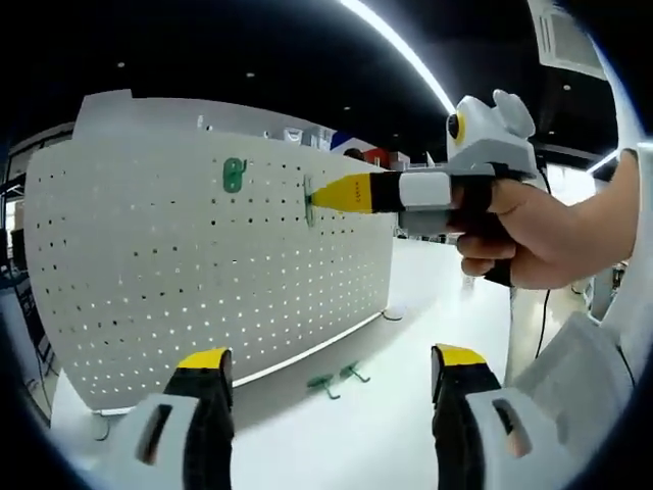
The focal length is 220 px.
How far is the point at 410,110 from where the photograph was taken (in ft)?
9.663

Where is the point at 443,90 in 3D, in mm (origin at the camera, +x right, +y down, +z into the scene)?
(1409, -1980, 1850)

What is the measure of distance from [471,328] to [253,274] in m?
0.521

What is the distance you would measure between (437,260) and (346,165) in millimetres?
1036

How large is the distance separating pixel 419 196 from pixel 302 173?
23.4 cm

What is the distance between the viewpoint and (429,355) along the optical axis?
363 millimetres

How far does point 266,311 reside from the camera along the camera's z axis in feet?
1.009

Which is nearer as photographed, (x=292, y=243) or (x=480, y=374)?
(x=480, y=374)

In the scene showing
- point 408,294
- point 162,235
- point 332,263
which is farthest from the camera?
point 408,294

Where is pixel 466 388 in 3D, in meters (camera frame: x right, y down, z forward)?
(0.052, 0.053, 0.057)

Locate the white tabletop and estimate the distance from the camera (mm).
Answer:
(408,407), 241 mm

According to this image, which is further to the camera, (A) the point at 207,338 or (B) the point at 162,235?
(A) the point at 207,338

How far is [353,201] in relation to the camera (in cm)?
14.3

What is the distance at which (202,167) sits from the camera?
0.211 m

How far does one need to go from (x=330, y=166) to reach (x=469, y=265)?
277 mm

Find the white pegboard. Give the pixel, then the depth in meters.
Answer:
(203, 256), 0.231 meters

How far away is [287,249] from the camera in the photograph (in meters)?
0.319

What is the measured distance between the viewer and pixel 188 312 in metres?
0.221

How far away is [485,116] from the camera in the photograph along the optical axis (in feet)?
0.331
